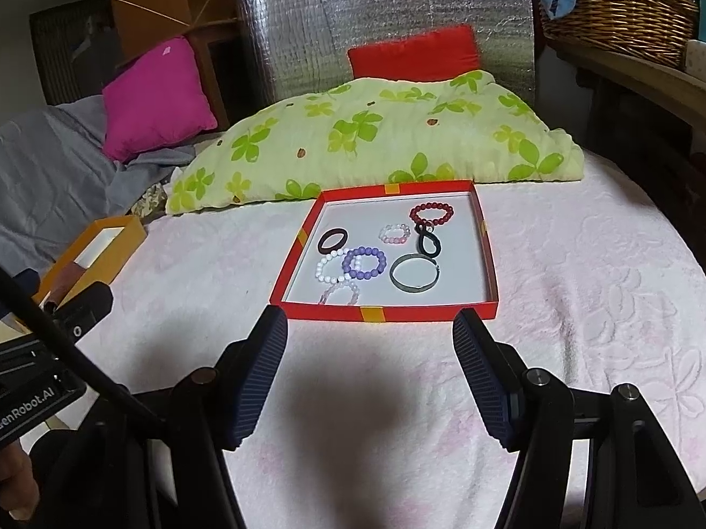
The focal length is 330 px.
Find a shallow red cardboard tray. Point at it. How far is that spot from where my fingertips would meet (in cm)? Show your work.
Where the fingertips would meet: pixel (370, 315), depth ≈ 12.9 cm
Shallow red cardboard tray: pixel (309, 312), depth ≈ 37.3 cm
Ahead = object depth - fingertip depth = 37.3 - 12.9 = 24.4 cm
Right of the fingertips ≈ -6.9 cm
Down from the fingertips ≈ 6.6 cm
Distance = √(ahead² + right² + down²) = √(24.4² + (-6.9)² + 6.6²) = 26.2 cm
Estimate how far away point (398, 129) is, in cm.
59.0
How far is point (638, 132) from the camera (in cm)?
77.0
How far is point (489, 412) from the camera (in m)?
0.07
